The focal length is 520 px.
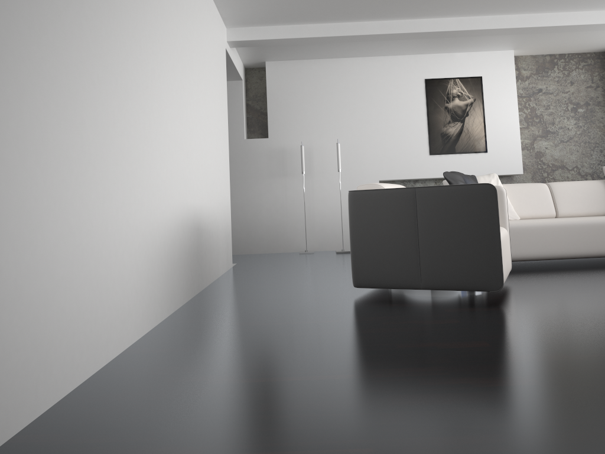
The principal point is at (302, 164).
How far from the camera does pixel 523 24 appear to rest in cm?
550

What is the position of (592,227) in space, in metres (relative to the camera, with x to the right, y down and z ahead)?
(2.36, 0.51, 4.22)

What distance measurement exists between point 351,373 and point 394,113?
209 inches

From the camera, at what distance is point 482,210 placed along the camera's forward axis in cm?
296

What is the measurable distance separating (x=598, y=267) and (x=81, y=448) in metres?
3.99

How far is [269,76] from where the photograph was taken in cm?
684

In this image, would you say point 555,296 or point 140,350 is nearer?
point 140,350

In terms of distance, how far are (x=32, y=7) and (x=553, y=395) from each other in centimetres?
190

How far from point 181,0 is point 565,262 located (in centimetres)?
374

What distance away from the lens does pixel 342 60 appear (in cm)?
684

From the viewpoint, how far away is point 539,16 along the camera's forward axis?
217 inches

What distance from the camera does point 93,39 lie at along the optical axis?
2.01 metres

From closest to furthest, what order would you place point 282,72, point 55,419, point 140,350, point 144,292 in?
1. point 55,419
2. point 140,350
3. point 144,292
4. point 282,72

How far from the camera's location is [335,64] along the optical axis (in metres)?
6.84

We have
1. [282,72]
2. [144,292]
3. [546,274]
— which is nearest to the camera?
[144,292]

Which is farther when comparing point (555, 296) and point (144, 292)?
point (555, 296)

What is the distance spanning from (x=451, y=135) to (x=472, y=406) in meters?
5.60

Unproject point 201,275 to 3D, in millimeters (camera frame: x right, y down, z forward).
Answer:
(-731, 807, 3776)

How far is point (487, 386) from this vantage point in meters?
1.58

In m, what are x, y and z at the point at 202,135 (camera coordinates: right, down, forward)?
(-0.77, -0.22, 4.05)

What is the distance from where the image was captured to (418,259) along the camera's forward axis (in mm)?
3105

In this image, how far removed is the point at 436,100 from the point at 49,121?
5780 mm

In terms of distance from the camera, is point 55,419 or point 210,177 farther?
point 210,177
